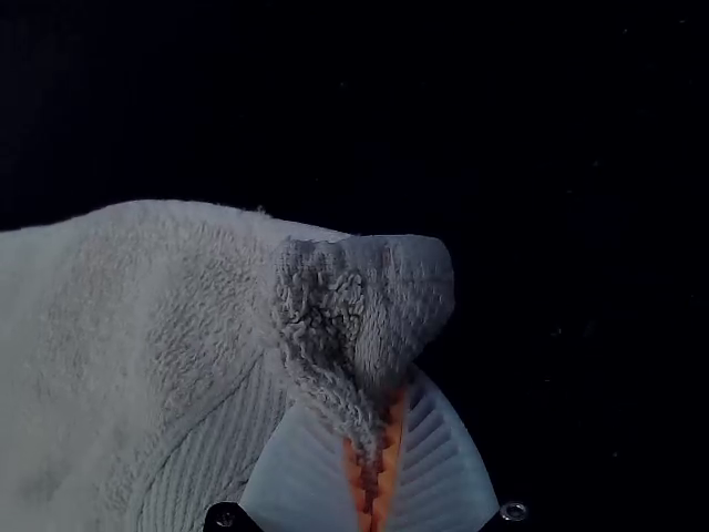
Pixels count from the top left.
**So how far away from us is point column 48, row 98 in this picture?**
Approximately 282 millimetres.

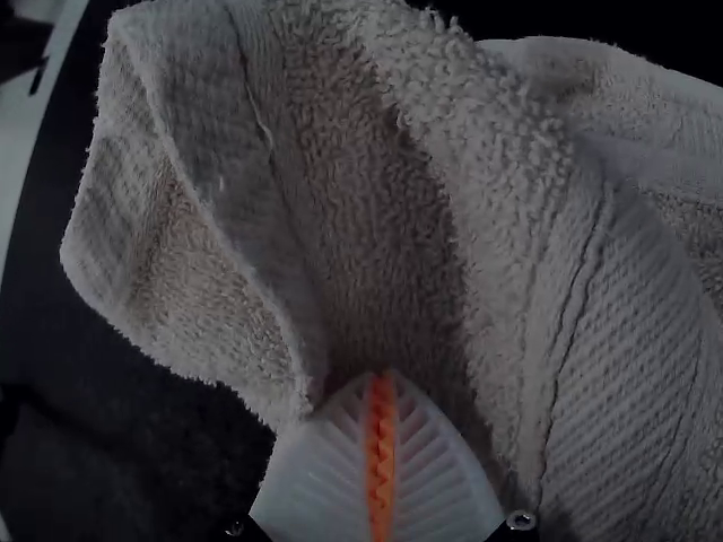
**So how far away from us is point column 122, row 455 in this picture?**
Approximately 279 millimetres.

